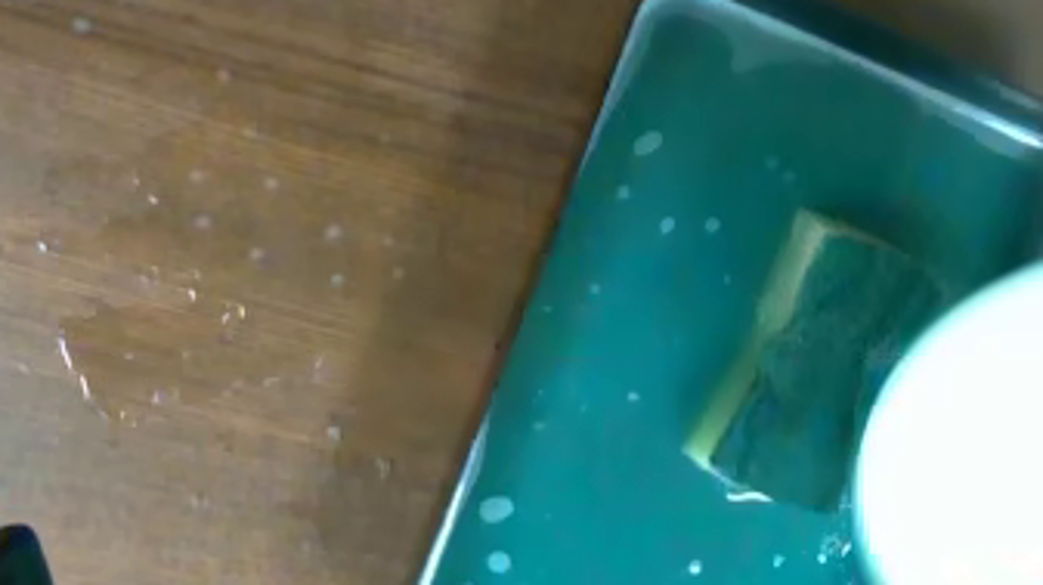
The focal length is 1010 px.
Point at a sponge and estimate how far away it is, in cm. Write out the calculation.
Pixel: (846, 298)
Endpoints: (757, 491), (877, 240)
Span in the image = √((877 - 757)² + (491 - 240)²) = 278 px
Real span ≈ 9.5 cm
Distance = focal length × real span / span in the image = 1010 × 9.5 / 278 = 34.5 cm
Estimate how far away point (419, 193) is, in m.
0.329
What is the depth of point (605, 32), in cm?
33.2
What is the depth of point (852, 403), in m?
0.345
